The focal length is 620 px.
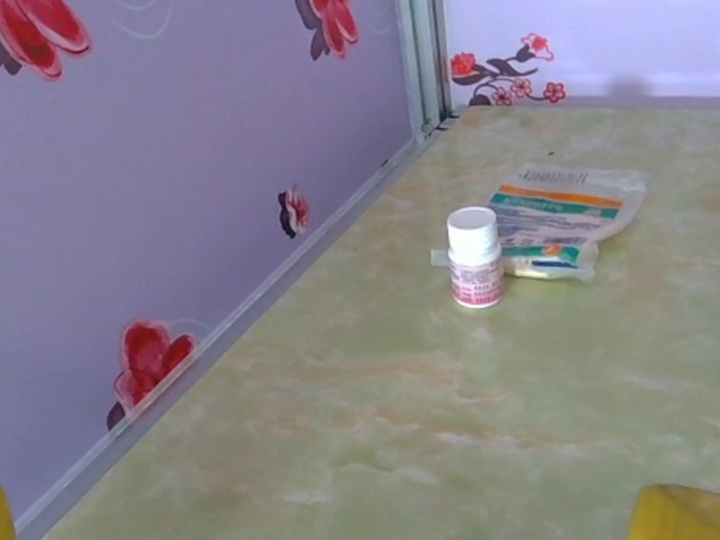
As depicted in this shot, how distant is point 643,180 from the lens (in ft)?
1.330

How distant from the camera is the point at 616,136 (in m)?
0.498

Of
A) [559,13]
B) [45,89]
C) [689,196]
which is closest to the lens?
[45,89]

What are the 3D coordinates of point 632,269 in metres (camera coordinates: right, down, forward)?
(0.152, 0.000, 0.359)

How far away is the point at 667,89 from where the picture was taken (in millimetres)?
553

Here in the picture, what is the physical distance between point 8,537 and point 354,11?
525 mm

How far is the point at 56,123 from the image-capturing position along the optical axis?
1.064ft

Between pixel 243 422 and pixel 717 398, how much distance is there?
215mm

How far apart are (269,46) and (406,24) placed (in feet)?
0.641

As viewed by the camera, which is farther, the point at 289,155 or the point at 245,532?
the point at 289,155

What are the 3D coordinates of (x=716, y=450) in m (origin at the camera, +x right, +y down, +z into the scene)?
(0.141, 0.072, 0.254)

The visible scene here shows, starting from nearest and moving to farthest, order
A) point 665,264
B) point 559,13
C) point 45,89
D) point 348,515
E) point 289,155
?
point 348,515
point 45,89
point 665,264
point 289,155
point 559,13

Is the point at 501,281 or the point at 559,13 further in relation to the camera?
the point at 559,13

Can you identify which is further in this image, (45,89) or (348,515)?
(45,89)

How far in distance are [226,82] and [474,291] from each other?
0.225 meters

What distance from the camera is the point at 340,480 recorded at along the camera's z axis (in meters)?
0.270

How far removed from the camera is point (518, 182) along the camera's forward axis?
44.5 cm

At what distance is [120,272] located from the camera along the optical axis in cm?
37.5

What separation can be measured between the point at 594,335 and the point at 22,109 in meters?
0.313

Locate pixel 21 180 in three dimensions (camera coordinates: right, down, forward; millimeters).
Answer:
(-178, -47, 313)

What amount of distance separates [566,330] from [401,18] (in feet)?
1.277

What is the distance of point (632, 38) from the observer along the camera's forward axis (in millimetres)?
545

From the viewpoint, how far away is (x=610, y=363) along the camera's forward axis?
0.989 ft
